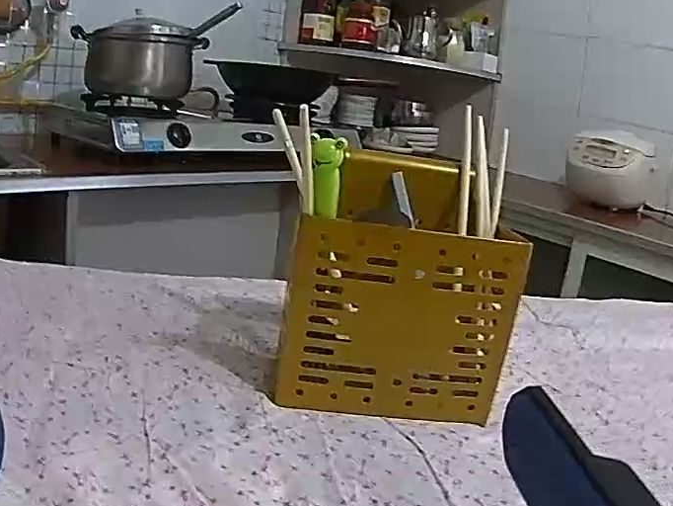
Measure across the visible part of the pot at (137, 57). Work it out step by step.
Real size ~ 17.6 cm
Edges: (155, 19), (167, 100)
Apparent size = sqrt((167 - 155)**2 + (100 - 19)**2) = 82 px
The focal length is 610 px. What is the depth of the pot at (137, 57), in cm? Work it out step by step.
Distance = focal length * real size / apparent size = 610 * 17.6 / 82 = 130.9 cm
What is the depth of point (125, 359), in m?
0.407
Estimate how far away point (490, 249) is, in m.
0.358
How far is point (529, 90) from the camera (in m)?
1.816
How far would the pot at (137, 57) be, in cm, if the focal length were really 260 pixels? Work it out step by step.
Distance = focal length * real size / apparent size = 260 * 17.6 / 82 = 55.8 cm
